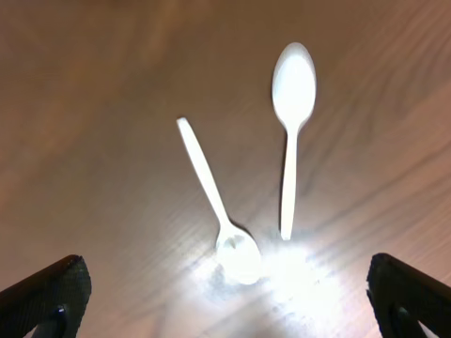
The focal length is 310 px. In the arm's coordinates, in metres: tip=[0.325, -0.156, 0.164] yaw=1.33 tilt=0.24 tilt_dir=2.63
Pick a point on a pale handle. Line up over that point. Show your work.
Pale handle: pixel (193, 146)
Where the gripper would land: (210, 167)
Error right in the image ≈ -0.015 m
Error up in the image ≈ 0.018 m
Image right, in the arm's axes = (cos(yaw), sin(yaw)) = (cos(1.33), sin(1.33)) = (0.238, 0.971)
Image up, in the arm's axes = (-sin(yaw), cos(yaw)) = (-0.971, 0.238)
Move = error right × image right + error up × image up = -0.015 × (0.238, 0.971) + 0.018 × (-0.971, 0.238) = (-0.021, -0.010) m
Target = tip + move = (0.325, -0.156) + (-0.021, -0.010) = (0.304, -0.166) m
Length of the move = √((-0.021)² + (-0.010)²) = 0.023 m
Lined up to begin with (within 0.02 m)? 0.023 ≥ 0.02, so no
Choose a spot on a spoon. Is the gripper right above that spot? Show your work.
Spoon: pixel (293, 84)
Where the gripper would land: (210, 167)
Error right in the image ≈ 0.071 m
Error up in the image ≈ 0.072 m
Image right, in the arm's axes = (cos(yaw), sin(yaw)) = (cos(1.33), sin(1.33)) = (0.238, 0.971)
Image up, in the arm's axes = (-sin(yaw), cos(yaw)) = (-0.971, 0.238)
Move = error right × image right + error up × image up = 0.071 × (0.238, 0.971) + 0.072 × (-0.971, 0.238) = (-0.053, 0.086) m
Target = tip + move = (0.325, -0.156) + (-0.053, 0.086) = (0.272, -0.070) m
Length of the move = √((-0.053)² + 0.086²) = 0.101 m
Lined up (within 0.02 m)? 0.101 ≥ 0.02, so no
